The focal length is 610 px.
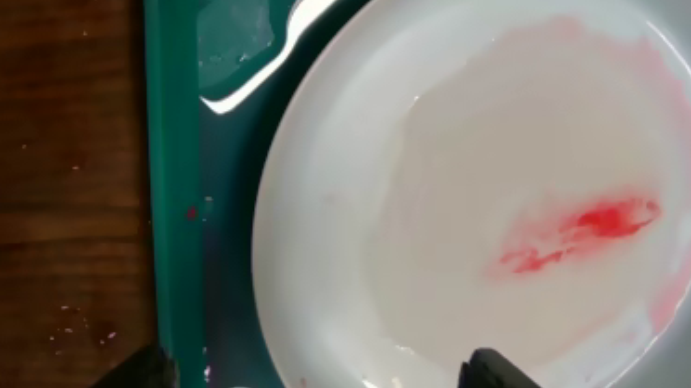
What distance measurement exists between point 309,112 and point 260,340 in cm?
7.9

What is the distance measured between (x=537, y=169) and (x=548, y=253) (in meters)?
0.03

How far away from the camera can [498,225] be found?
209 mm

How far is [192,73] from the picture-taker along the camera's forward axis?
0.572 ft

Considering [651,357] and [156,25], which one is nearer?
[156,25]

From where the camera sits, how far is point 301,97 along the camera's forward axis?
16.4 cm

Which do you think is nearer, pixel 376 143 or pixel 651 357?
pixel 376 143

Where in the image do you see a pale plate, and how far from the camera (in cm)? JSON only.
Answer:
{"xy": [467, 162], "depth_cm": 20.0}

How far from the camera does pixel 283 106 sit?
0.18m

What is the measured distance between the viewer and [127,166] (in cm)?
17.8

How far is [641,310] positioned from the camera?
0.762 ft

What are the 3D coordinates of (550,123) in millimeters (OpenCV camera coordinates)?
(69, -24, 205)

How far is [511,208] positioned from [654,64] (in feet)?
0.23

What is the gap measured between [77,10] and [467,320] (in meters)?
0.16

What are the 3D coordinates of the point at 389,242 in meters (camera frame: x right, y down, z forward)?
(0.014, 0.016, 0.199)

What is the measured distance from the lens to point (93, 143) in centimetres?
17.4

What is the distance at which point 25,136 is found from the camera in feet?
0.55

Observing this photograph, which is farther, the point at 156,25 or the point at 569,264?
the point at 569,264
